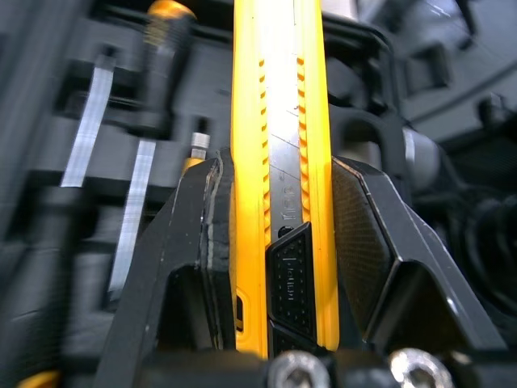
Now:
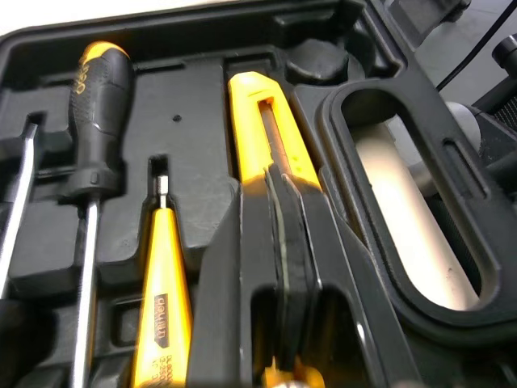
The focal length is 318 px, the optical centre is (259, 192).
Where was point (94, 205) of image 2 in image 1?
[145, 139]
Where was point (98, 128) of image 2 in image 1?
[161, 80]
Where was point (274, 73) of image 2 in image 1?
hidden
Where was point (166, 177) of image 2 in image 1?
[205, 135]
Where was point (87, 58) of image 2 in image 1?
[160, 14]
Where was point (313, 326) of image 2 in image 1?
on the gripper
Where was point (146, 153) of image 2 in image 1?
[192, 113]
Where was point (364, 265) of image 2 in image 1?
on the gripper
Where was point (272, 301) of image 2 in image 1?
on the gripper
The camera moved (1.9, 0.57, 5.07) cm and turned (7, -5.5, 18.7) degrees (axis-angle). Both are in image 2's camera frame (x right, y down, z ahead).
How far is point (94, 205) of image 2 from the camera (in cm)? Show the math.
In image 1: (145, 139)
Lens distortion: small
With the camera's turn undone = (145, 139) rotated by (-7, 5.5, -18.7) degrees = (174, 212)
Disparity in x = 174 - 94 = 80 px
Pixels from centre = 174 - 259 = -85 px
Depth = (focal length * move right - pixels from centre * move ahead) / disparity = (318 * 1.9 - (-85) * 5.07) / 80 = (604.2 - (-430.95)) / 80 = 1035.15 / 80 = 12.9 cm
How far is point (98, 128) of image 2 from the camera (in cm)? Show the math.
In image 1: (161, 80)
Lens distortion: small
With the camera's turn undone = (161, 80) rotated by (-7, 5.5, -18.7) degrees = (173, 154)
Disparity in x = 173 - 98 = 75 px
Pixels from centre = 173 - 259 = -86 px
Depth = (focal length * move right - pixels from centre * move ahead) / disparity = (318 * 1.9 - (-86) * 5.07) / 75 = (604.2 - (-436.02)) / 75 = 1040.22 / 75 = 13.9 cm
